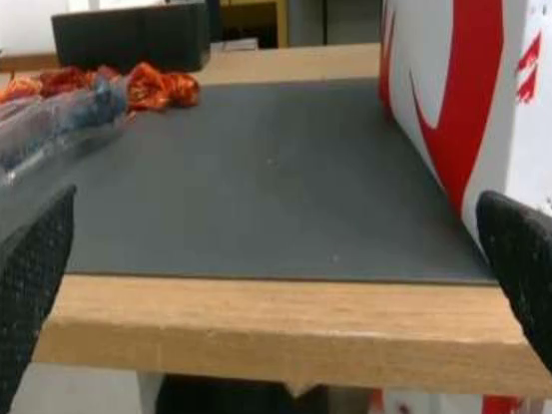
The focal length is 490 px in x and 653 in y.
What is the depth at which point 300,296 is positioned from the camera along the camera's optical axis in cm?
25.1

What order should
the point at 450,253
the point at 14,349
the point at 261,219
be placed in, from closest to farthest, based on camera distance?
1. the point at 14,349
2. the point at 450,253
3. the point at 261,219

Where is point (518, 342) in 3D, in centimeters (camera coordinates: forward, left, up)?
(21.8, -10.2, -4.3)

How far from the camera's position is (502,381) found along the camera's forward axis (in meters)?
0.223

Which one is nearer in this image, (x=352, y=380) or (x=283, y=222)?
(x=352, y=380)

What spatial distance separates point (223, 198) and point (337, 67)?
0.401 meters

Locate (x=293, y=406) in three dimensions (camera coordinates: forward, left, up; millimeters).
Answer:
(1225, -41, -368)

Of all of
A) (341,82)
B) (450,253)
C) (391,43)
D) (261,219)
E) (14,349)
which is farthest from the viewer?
(341,82)

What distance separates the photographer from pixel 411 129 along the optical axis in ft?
1.215

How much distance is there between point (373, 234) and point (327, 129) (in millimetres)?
185

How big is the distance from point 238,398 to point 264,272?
1043 mm

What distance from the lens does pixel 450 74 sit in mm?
284

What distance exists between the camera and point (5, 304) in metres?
0.081

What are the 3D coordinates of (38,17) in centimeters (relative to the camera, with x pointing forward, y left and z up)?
(87.0, 44.7, 26.7)

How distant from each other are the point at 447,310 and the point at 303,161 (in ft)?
0.609

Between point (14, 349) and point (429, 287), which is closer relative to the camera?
point (14, 349)

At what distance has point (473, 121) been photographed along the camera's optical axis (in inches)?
10.23

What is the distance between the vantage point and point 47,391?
3.810 ft

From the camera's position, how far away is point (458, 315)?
0.764 ft

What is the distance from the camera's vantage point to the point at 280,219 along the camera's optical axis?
12.54 inches

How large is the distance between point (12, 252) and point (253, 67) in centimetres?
67.7

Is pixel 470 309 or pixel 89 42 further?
pixel 89 42

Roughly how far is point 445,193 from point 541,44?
13.2cm
